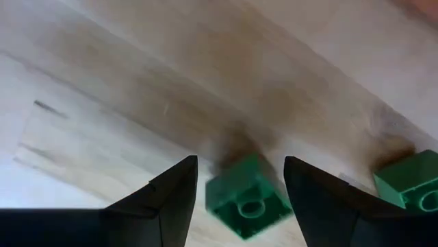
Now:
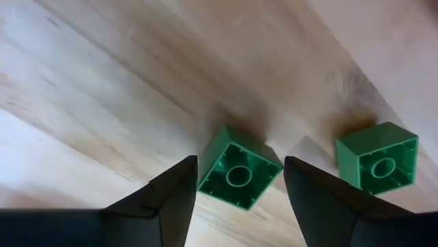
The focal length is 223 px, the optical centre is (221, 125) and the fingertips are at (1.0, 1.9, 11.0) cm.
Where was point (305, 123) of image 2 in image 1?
[338, 161]
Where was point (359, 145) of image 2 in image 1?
[400, 180]
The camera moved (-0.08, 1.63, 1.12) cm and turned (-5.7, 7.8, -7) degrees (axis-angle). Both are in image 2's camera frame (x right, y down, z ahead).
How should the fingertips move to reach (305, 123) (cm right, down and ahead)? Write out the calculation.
In image 1: (338, 161)
Lens distortion: small
Corrected for the turn = (338, 161) rotated by (5.7, -7.8, 7) degrees = (297, 148)
Parallax in y = 148 - 123 = 25 px
Pixels from centre = 148 - 125 = 23 px
Depth = (focal length * move down - pixels from centre * move ahead) / parallax = (223 * 1.63 - 23 * 1.12) / 25 = (363.49 - 25.76) / 25 = 337.73 / 25 = 13.5 cm
Right of the camera = (x - centre x) * depth / focal length = (305 - 221) * 13.5 / 223 = 5.1 cm
Down from the camera = (y - centre y) * depth / focal length = (123 - 125) * 13.5 / 223 = -0.1 cm
Offset = (right, down, depth) - fingertips = (5.1, -0.1, 13.5) - (1.0, 1.9, 11.0) = (4.1, -2.0, 2.5) cm
Would the fingertips close on that exact spot? no
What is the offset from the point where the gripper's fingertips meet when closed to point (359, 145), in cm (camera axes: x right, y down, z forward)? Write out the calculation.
In image 1: (400, 180)
Lens distortion: small
Corrected for the turn = (400, 180) rotated by (5.7, -7.8, 7) degrees = (346, 170)
Parallax in y = 170 - 145 = 25 px
Pixels from centre = 170 - 125 = 45 px
Depth = (focal length * move down - pixels from centre * move ahead) / parallax = (223 * 1.63 - 45 * 1.12) / 25 = (363.49 - 50.4) / 25 = 313.09 / 25 = 12.5 cm
Right of the camera ~ 7.9 cm
Down from the camera ~ 1.1 cm
Offset = (right, down, depth) - fingertips = (7.9, 1.1, 12.5) - (1.0, 1.9, 11.0) = (6.9, -0.8, 1.5) cm
Would the fingertips close on that exact spot? no
